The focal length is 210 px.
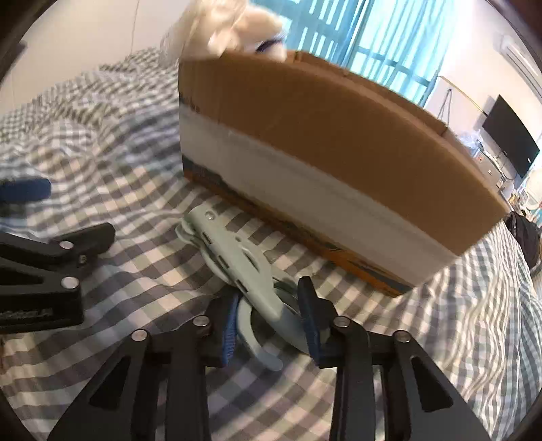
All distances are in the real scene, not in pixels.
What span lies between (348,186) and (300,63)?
21.5 centimetres

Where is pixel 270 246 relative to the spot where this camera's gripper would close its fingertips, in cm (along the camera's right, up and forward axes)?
(-0.1, 2.3, 1.4)

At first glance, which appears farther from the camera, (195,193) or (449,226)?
(195,193)

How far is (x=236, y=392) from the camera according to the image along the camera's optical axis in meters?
0.08

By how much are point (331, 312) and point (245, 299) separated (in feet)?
0.14

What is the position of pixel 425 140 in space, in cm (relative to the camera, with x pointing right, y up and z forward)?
(6.4, 3.6, 6.3)

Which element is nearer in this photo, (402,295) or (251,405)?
(251,405)

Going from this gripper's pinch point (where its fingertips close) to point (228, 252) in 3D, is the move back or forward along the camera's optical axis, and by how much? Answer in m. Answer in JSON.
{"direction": "back", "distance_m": 0.032}

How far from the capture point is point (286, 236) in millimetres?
148

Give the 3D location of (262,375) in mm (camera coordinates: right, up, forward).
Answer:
(-4, -74, 87)

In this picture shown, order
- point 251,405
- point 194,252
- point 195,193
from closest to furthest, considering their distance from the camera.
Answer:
point 251,405 → point 194,252 → point 195,193

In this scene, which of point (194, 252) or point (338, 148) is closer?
point (338, 148)

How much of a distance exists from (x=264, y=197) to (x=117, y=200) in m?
0.12

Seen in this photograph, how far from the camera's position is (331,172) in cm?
9.7

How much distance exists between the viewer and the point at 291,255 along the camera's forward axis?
142 mm

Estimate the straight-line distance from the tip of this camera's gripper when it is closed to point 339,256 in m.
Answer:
0.05

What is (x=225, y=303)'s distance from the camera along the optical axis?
0.09 m

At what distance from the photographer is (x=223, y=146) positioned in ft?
0.39

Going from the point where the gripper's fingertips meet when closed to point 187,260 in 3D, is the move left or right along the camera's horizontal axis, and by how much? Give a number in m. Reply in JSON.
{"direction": "left", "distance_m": 0.053}

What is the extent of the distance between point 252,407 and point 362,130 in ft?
0.46

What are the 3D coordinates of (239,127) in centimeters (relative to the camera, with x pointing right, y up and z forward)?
(-1.7, 5.4, 10.5)

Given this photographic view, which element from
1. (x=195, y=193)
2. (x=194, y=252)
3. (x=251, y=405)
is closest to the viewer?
(x=251, y=405)

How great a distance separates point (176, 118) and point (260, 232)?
0.17 m

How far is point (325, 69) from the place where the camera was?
0.20 m

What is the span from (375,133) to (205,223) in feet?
0.29

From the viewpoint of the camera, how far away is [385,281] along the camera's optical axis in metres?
0.13

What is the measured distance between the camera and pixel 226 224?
14.7cm
